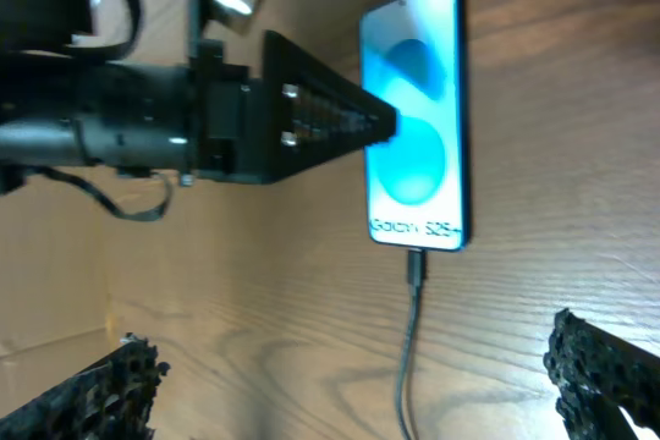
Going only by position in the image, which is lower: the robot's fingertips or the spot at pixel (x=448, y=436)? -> In the image, the spot at pixel (x=448, y=436) appears lower than the robot's fingertips.
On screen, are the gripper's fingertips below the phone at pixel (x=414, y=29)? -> Yes.
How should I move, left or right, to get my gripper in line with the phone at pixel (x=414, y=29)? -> My answer: right.
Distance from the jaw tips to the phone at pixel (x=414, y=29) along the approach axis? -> That'd be 18.9 centimeters.
